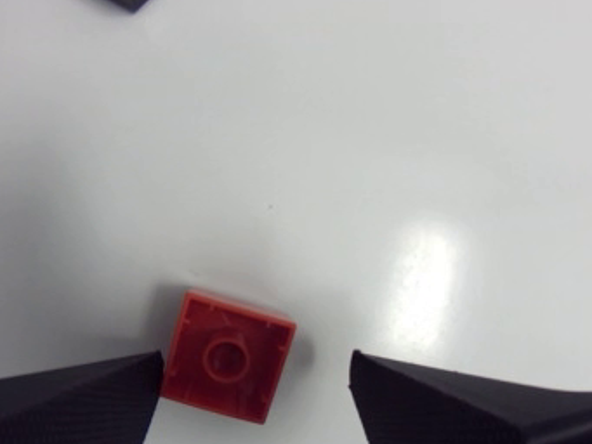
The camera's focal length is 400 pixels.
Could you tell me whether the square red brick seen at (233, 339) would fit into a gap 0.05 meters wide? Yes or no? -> yes
